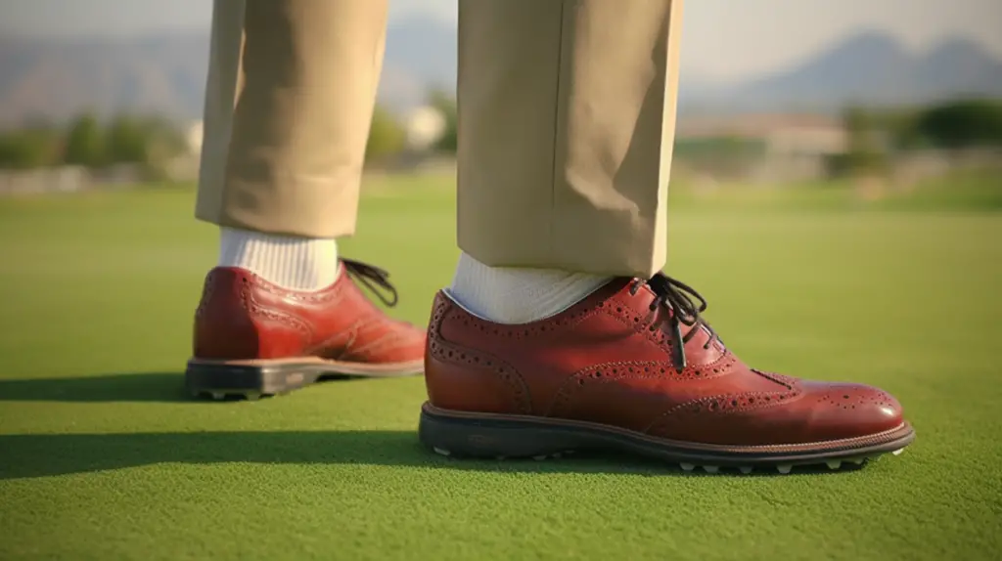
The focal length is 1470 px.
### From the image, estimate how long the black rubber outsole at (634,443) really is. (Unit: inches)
11.6 in

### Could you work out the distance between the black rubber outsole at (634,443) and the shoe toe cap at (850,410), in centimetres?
13.1 cm

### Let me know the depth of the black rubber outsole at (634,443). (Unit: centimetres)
89.5 cm

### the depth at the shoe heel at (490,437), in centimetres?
89.9 cm

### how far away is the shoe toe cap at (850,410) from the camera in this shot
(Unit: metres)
0.877 m

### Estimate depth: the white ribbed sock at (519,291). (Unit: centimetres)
91.3 cm

